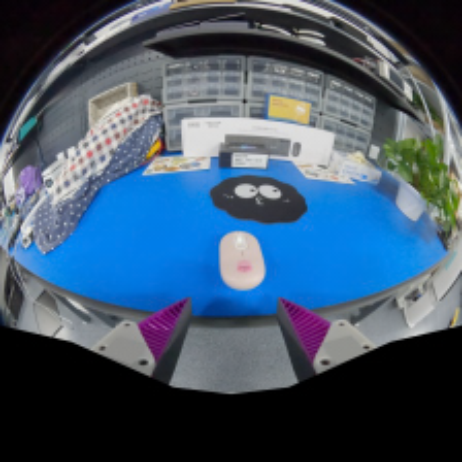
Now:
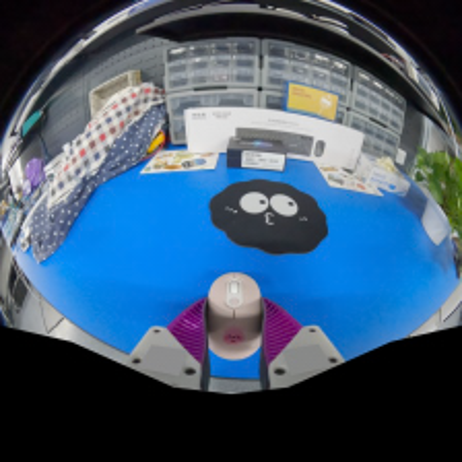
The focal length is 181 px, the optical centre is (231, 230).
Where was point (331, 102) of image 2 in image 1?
[304, 109]
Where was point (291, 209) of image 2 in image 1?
[276, 194]
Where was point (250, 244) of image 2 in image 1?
[247, 218]
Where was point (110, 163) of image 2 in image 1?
[114, 166]
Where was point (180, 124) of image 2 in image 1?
[175, 133]
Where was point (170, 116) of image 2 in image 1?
[166, 126]
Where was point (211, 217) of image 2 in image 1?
[212, 201]
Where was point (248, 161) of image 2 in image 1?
[237, 162]
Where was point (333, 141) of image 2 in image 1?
[307, 142]
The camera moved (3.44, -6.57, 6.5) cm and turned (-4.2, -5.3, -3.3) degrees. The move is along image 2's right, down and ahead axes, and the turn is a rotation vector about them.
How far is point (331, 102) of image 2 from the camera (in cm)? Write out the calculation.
Same point in image 1: (304, 109)
Lens distortion: too large to triangulate
Depth by eye ≈ 33.2 cm
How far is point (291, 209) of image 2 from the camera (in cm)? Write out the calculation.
Same point in image 1: (276, 194)
Lens distortion: small
With the camera's turn undone = (276, 194) rotated by (4.2, 5.3, 3.3) degrees = (298, 182)
Disparity in y = 182 - 209 = -27 px
Pixels from centre = 182 - 230 = -48 px
Depth = (focal length · move down - pixels from centre · move ahead) / disparity = (181 · (-6.57) - (-48) · 6.5) / (-27) = (-1189.17 - (-312)) / (-27) = -877.17 / (-27) = 32.5 cm
